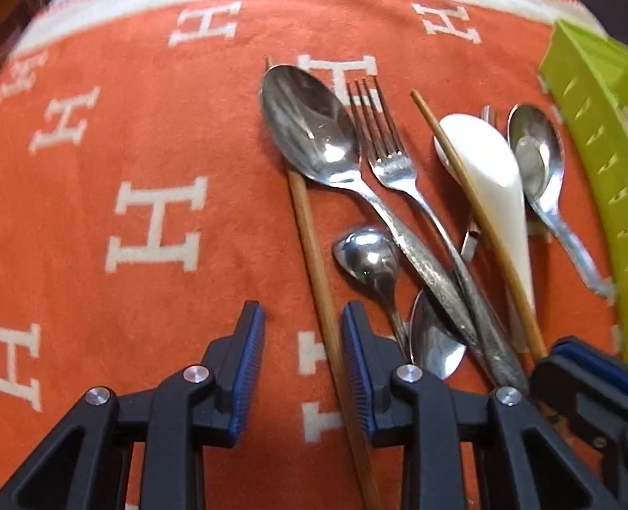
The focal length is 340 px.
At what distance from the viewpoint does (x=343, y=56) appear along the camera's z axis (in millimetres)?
172

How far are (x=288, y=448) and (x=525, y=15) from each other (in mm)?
372

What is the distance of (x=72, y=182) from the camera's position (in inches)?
5.70

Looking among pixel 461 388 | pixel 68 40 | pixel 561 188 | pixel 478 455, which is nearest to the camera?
pixel 478 455

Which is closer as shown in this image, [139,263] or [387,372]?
[387,372]

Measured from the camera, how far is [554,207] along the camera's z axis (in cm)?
14.1

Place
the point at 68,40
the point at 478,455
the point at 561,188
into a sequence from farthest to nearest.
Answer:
1. the point at 68,40
2. the point at 561,188
3. the point at 478,455

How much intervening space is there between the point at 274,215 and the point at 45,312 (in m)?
0.127

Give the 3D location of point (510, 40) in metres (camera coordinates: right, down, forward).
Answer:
(0.157, -0.163, 0.188)

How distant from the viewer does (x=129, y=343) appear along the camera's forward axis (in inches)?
4.94

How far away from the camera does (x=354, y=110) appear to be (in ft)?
0.524

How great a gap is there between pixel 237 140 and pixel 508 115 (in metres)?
0.159

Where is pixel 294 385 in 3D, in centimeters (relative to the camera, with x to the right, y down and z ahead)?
(-0.7, 5.1, 12.5)

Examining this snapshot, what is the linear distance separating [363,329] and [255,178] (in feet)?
0.276

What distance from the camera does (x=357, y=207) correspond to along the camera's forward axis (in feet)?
0.477

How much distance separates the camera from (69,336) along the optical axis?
0.124m

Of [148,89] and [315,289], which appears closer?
[315,289]

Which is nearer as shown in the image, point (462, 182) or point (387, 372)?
point (387, 372)

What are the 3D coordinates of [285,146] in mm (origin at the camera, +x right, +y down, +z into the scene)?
(-12, -46, 138)

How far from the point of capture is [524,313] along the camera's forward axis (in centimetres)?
12.0

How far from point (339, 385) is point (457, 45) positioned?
0.717 ft

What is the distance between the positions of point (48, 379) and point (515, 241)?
225 mm

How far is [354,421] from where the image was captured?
0.120 meters
